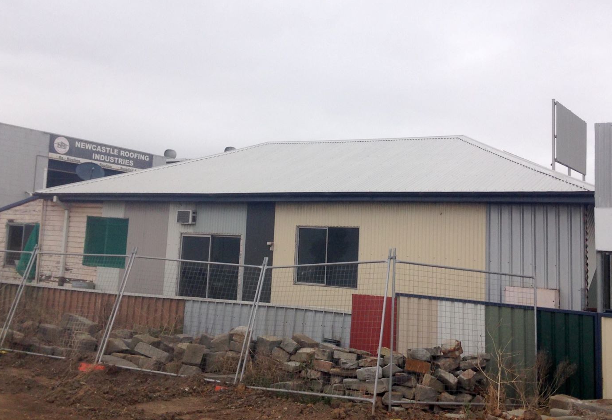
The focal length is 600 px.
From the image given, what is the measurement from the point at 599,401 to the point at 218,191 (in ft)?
31.4

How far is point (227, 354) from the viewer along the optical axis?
9.17 meters

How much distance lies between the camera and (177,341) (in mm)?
10267

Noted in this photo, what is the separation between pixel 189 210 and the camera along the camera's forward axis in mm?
15208

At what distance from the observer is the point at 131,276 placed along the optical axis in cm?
1571

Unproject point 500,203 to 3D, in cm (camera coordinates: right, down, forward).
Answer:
(374, -12, 1151)

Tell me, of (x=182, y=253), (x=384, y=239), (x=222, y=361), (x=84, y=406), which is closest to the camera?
(x=84, y=406)

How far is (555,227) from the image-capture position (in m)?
10.9

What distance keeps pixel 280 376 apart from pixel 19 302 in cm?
638

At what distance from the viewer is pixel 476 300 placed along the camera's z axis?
10.1m

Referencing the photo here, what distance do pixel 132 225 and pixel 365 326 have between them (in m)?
8.37

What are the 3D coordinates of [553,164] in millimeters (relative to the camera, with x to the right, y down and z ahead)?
(4943, -901, 11906)

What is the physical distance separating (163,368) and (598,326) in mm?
6401

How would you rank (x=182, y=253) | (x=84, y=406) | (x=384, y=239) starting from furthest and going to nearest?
(x=182, y=253)
(x=384, y=239)
(x=84, y=406)

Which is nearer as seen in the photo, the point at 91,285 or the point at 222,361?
the point at 222,361

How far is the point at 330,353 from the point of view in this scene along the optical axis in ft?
28.4

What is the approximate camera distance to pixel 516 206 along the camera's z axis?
11334mm

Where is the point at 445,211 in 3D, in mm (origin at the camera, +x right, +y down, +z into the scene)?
(2817, 27, 12070)

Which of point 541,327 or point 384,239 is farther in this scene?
point 384,239

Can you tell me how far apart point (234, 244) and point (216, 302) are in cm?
342

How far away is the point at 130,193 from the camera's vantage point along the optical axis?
51.8ft

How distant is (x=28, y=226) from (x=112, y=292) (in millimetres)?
7388
